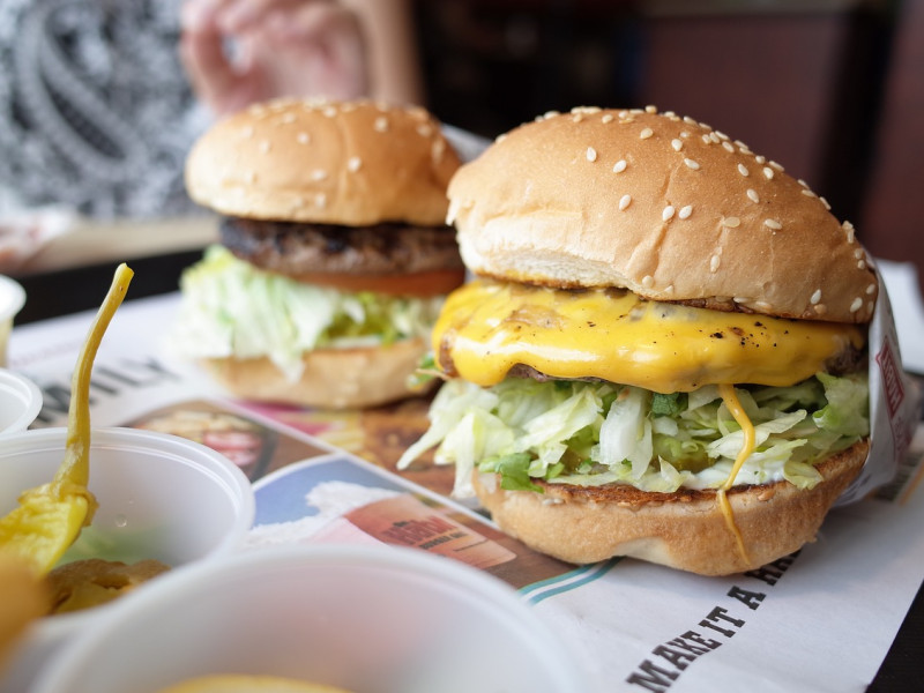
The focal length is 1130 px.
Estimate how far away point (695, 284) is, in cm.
26.6
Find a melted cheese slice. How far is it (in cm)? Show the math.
Location: (627, 338)
Opposite edges: (437, 328), (859, 345)
Span in pixels = sqrt((859 - 437)^2 + (345 - 328)^2) = 422 px
Physical span ≈ 10.2 cm
Depth = focal length * physical span / span in pixels = 1130 * 10.2 / 422 = 27.3 cm
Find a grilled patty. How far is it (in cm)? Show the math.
Location: (340, 247)
Opposite edges: (222, 240), (457, 252)
Span in pixels = sqrt((457 - 222)^2 + (252 - 240)^2) = 235 px
Physical span ≈ 7.8 cm
Depth = focal length * physical span / span in pixels = 1130 * 7.8 / 235 = 37.5 cm
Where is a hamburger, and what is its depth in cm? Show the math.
Location: (649, 343)
Opposite edges: (524, 125), (770, 558)
Span in pixels = sqrt((770 - 524)^2 + (558 - 125)^2) = 498 px
Physical span ≈ 12.2 cm
Depth = focal length * physical span / span in pixels = 1130 * 12.2 / 498 = 27.7 cm
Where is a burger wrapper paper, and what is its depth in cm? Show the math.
Location: (886, 404)
Opposite edges: (877, 270), (877, 487)
Span in pixels = 487 - 270 = 217 px
Physical span ≈ 5.6 cm
Depth = focal length * physical span / span in pixels = 1130 * 5.6 / 217 = 29.2 cm
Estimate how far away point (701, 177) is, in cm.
27.1
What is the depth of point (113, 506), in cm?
23.1
